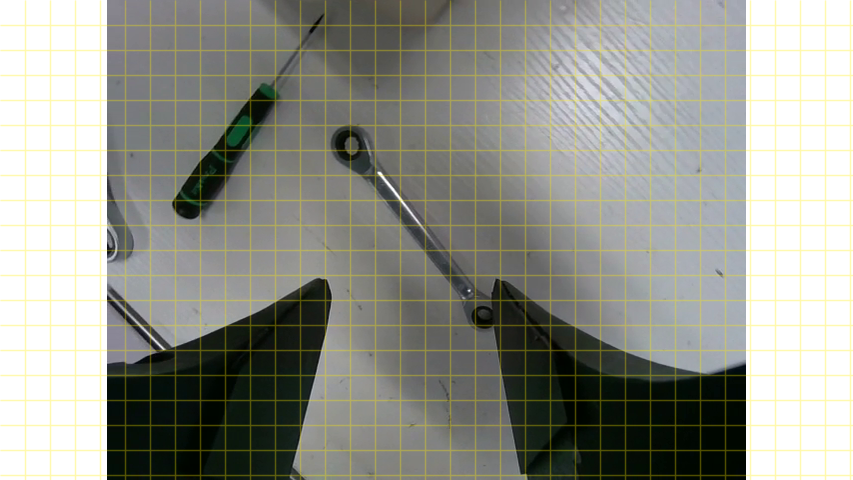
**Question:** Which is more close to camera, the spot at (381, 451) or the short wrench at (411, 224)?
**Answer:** the short wrench at (411, 224)

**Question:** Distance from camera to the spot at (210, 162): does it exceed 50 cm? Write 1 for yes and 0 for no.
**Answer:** 0

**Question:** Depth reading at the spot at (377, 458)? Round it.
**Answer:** 27 cm

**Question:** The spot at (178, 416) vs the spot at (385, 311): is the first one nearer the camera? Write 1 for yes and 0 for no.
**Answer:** 1

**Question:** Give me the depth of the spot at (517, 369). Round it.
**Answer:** 11 cm

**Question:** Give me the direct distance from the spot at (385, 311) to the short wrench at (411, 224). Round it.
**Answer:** 6 cm

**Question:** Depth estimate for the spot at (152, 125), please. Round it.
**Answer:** 25 cm

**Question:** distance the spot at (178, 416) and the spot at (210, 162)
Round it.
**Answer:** 20 cm

